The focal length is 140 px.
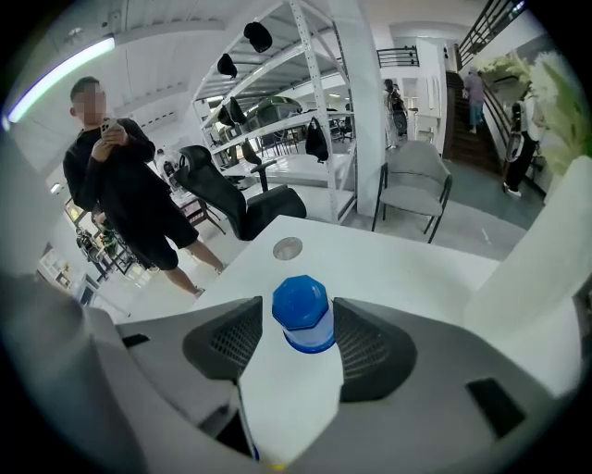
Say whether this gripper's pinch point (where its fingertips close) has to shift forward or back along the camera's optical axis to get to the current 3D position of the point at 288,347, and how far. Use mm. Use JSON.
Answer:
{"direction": "forward", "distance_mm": 28}

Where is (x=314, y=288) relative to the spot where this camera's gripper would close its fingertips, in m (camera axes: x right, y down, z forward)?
(0.020, -0.007, 0.002)

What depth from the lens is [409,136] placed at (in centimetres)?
295.0

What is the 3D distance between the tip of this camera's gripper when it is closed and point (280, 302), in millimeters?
11

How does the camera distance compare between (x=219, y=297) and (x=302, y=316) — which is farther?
(x=219, y=297)

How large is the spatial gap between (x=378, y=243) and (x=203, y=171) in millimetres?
1048

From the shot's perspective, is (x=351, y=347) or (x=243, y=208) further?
(x=243, y=208)

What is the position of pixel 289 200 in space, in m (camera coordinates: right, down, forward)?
(-0.073, -0.228, 1.009)

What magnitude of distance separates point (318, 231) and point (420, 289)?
0.20 metres

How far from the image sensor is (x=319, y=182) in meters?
1.96

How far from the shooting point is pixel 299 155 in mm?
1589

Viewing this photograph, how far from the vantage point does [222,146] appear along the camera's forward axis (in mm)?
1466

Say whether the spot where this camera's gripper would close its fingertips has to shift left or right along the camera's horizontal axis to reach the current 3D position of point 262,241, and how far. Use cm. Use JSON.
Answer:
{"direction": "left", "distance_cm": 7.2}

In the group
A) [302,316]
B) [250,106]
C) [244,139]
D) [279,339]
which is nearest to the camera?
[302,316]

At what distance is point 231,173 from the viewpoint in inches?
68.45

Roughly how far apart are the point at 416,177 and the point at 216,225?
223.5 cm

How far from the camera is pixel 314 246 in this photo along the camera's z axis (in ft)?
0.82

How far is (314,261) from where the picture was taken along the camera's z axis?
0.736ft

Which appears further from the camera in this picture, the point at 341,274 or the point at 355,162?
the point at 355,162

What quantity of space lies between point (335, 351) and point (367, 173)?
1352 mm

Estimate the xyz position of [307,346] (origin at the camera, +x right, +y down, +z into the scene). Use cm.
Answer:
(0.9, 11.8, 11.9)

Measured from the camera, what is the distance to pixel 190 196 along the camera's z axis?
1.40 meters

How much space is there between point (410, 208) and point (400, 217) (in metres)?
0.66

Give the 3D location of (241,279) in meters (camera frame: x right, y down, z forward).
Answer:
(-0.099, 0.083, 0.225)

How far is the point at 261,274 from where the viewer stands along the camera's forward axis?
22.6cm

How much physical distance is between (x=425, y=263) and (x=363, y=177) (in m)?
1.24

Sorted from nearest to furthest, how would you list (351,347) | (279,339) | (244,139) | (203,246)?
(351,347)
(279,339)
(203,246)
(244,139)
